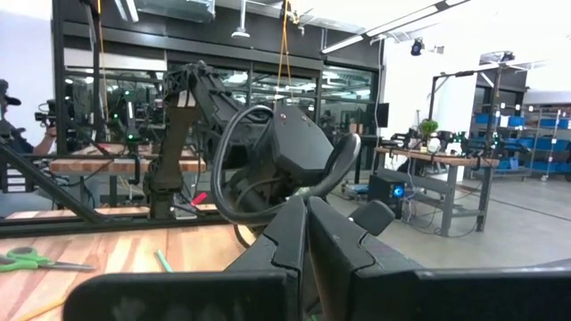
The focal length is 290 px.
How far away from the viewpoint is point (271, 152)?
0.799 feet

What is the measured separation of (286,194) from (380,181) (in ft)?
11.40

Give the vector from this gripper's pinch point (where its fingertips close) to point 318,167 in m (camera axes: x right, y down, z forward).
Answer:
(0.018, -0.011, 0.134)

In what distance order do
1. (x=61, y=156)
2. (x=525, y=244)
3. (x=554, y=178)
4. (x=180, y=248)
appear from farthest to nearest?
(x=554, y=178) → (x=525, y=244) → (x=61, y=156) → (x=180, y=248)

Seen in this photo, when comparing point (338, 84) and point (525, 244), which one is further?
point (338, 84)

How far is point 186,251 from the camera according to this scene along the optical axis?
588 millimetres

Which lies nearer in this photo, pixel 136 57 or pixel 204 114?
pixel 204 114

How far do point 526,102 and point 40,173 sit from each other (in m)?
7.04

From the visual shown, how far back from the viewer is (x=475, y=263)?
245.8 centimetres

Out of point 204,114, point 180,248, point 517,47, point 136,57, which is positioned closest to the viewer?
point 204,114

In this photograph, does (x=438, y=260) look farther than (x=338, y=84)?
No

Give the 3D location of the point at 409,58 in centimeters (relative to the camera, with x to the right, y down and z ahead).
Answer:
(220.6, -176.0, 508.9)

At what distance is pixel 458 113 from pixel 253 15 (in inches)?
141.61

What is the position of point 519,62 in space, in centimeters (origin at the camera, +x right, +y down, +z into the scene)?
(418.4, -169.7, 511.3)

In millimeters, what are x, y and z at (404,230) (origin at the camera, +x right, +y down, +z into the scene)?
(1298, 785, 3133)

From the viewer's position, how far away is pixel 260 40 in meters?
4.87

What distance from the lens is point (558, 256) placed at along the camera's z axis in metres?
2.70

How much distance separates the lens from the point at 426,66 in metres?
5.04

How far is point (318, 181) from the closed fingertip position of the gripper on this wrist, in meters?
0.14

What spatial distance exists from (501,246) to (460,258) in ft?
2.20

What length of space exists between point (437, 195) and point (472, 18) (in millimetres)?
3063

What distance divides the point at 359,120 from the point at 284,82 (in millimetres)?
1558

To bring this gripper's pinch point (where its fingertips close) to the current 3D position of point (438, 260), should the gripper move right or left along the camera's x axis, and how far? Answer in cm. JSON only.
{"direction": "right", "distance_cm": 130.6}

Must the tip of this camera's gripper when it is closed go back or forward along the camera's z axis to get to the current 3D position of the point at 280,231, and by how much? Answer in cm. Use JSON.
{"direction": "back", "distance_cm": 3.3}

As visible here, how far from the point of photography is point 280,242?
0.229ft

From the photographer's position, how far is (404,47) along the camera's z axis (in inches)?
201.41

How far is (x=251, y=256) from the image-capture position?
6.2 centimetres
